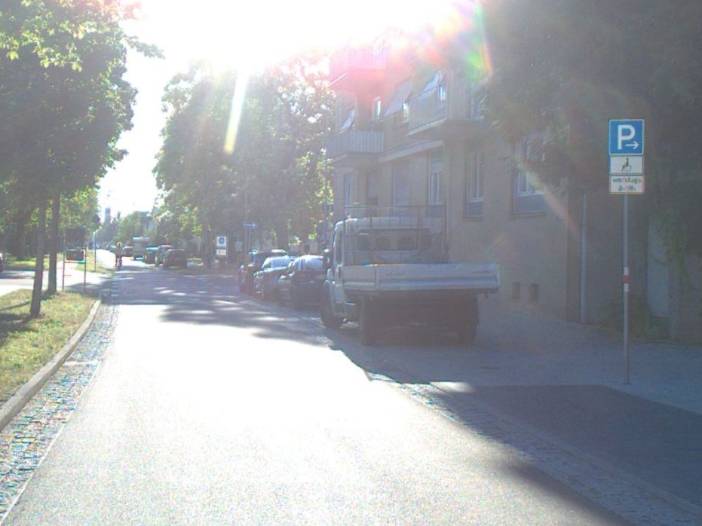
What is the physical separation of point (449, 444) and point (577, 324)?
1657cm

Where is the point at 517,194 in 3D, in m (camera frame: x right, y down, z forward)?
(4.13, -1.63, 30.85)

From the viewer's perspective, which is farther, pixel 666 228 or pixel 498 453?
pixel 666 228

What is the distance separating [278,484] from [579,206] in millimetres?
20361

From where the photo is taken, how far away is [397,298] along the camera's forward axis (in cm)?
2364

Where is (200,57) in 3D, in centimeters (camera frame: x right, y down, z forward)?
(-970, -1265, 7797)

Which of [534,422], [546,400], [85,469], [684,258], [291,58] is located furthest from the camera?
[291,58]

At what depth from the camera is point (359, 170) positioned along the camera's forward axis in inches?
1887

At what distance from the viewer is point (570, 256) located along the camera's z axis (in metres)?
27.3

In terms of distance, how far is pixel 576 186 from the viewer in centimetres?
2438

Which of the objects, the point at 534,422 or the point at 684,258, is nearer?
the point at 534,422

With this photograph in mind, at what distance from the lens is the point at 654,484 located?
8.69 metres

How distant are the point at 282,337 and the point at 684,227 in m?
7.36

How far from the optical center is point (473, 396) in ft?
45.6

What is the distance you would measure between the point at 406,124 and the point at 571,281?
1498 cm

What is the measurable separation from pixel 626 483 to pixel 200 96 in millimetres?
64771

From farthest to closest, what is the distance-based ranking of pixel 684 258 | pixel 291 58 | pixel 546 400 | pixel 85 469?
pixel 291 58
pixel 684 258
pixel 546 400
pixel 85 469

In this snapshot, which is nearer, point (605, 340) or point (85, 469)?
point (85, 469)

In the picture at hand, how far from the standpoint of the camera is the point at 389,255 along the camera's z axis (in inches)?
932

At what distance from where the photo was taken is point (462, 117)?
3501cm

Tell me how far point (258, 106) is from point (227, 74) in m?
2.65

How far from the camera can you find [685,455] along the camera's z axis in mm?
9850

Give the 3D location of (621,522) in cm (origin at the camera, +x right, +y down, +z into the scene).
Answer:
(156, 144, 725)
